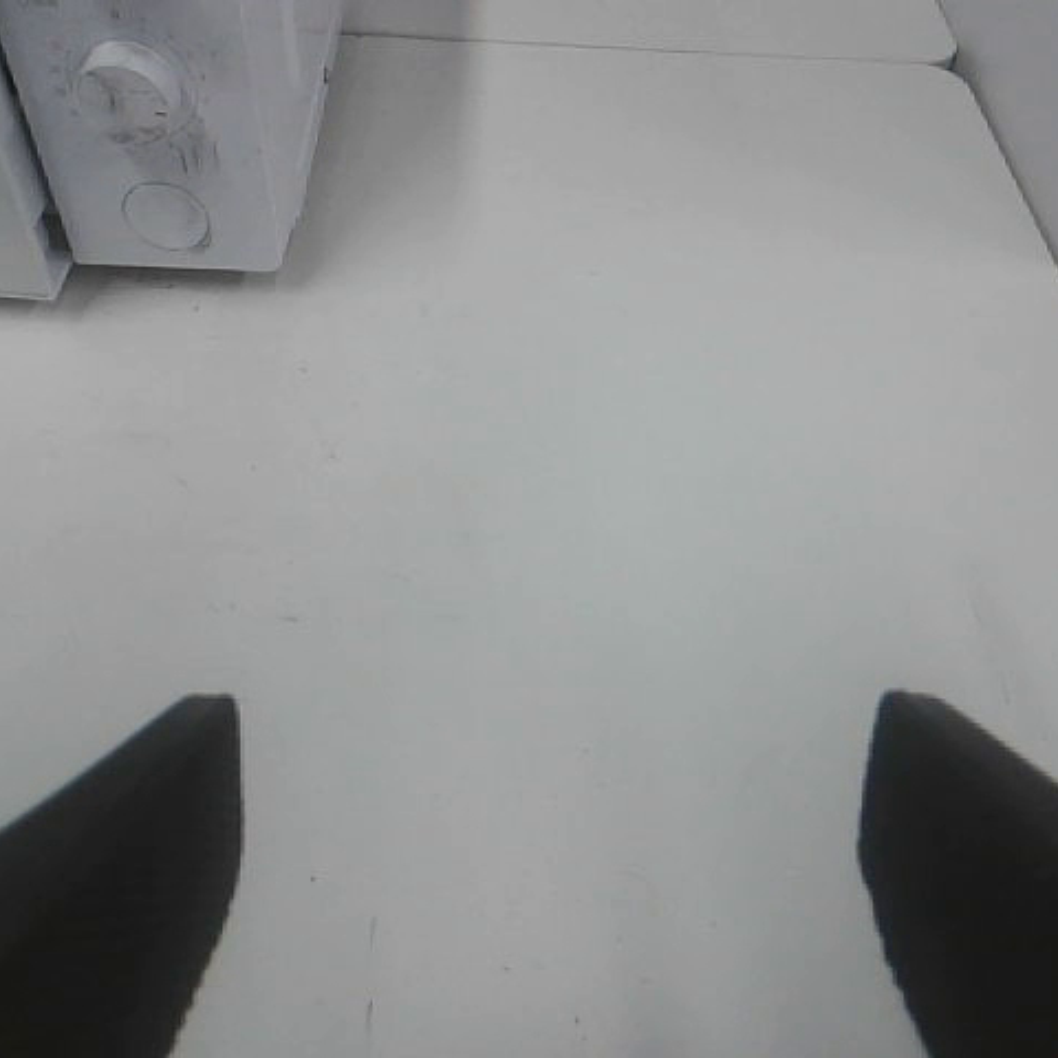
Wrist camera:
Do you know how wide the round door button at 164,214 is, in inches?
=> Approximately 1.4 inches
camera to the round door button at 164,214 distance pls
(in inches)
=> Approximately 18.9 inches
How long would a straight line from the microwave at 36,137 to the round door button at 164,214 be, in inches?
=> Approximately 2.2 inches
